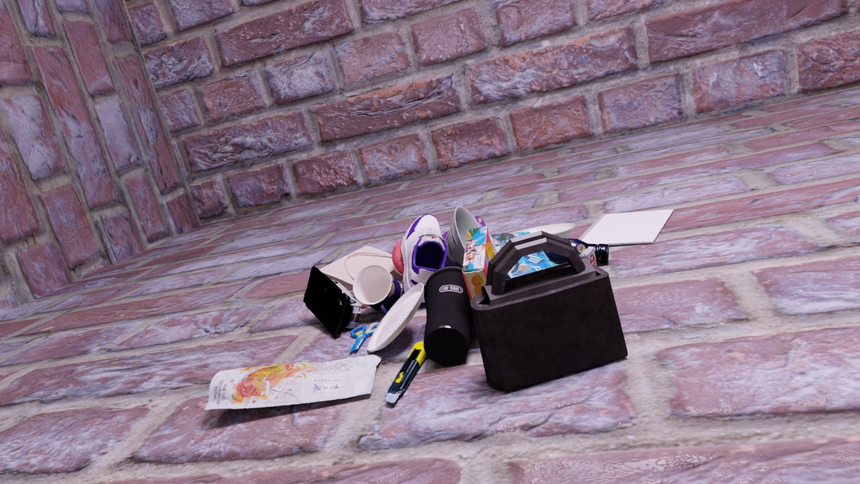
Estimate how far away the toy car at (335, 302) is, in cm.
131.0
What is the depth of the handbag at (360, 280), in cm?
144.0
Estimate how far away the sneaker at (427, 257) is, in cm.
132.5
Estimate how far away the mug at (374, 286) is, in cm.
129.7
